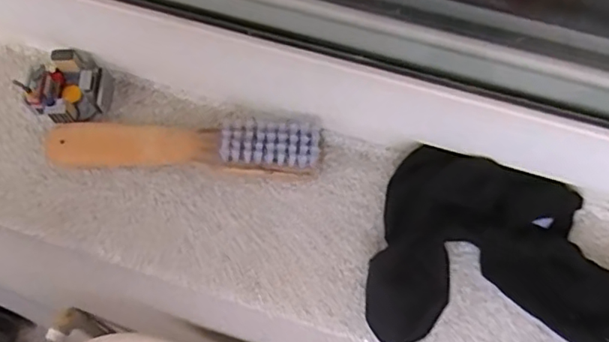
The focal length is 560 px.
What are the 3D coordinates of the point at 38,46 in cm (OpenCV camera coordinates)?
(-20.6, -9.7, 43.4)

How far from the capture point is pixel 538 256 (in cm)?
36.5

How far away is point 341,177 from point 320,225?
1.64 inches

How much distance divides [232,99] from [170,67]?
5.2cm

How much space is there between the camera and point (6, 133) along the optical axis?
0.438 metres

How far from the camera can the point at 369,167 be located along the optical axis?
0.426 m

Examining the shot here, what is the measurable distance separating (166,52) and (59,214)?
0.471ft

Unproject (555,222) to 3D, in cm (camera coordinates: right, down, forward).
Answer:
(16.9, 3.5, 37.7)

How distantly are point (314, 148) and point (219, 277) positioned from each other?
0.113 metres

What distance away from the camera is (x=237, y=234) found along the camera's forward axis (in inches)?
15.96

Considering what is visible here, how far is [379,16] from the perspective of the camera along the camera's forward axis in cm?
35.4

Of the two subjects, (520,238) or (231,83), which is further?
(231,83)

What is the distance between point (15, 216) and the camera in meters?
0.412

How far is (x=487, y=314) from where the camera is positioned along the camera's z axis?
38.2cm

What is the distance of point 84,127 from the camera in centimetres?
42.2

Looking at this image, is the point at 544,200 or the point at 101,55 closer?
the point at 544,200

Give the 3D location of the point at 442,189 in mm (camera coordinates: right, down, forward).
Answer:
(93, 12, 378)

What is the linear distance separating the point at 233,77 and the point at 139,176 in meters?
0.104

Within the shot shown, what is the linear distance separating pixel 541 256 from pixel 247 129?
0.706 ft

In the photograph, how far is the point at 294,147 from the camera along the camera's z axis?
0.399 metres
